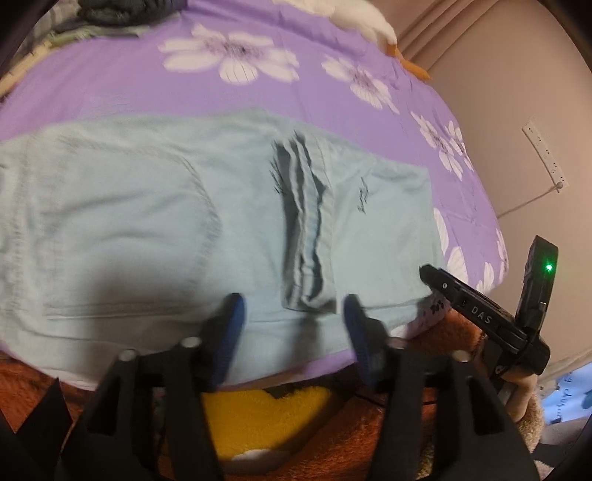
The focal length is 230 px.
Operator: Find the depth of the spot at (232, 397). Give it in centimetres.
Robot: 24.3 centimetres
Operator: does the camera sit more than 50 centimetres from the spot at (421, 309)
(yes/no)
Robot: no
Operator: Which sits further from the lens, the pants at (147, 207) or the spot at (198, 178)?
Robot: the spot at (198, 178)
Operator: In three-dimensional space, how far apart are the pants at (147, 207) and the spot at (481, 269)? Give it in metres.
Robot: 0.537 metres
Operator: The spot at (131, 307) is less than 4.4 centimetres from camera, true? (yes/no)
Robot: no
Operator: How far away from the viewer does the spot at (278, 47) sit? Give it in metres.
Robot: 0.323 metres
